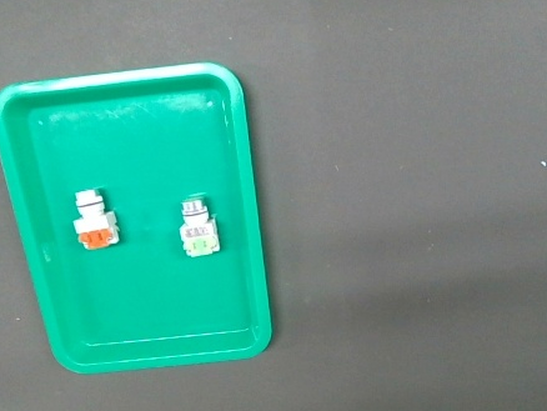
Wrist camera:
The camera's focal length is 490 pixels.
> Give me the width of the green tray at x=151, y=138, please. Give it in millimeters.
Just about 261 millimeters.
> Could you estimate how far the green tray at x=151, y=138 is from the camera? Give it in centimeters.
Around 53.2 centimeters.
